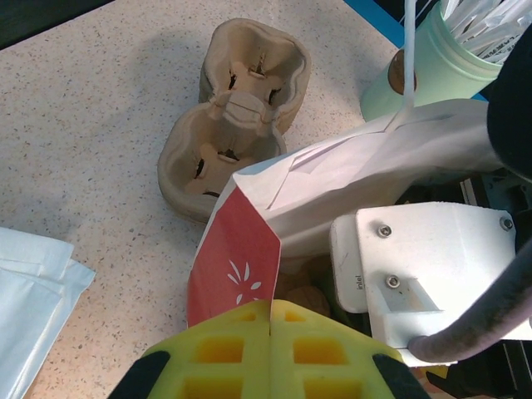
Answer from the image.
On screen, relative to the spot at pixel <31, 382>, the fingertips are higher.
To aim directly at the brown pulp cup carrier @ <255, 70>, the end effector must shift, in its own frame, up.
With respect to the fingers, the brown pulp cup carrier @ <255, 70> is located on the left.
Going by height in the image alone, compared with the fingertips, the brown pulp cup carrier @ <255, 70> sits higher.
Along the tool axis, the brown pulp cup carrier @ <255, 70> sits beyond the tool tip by 32.1 cm.
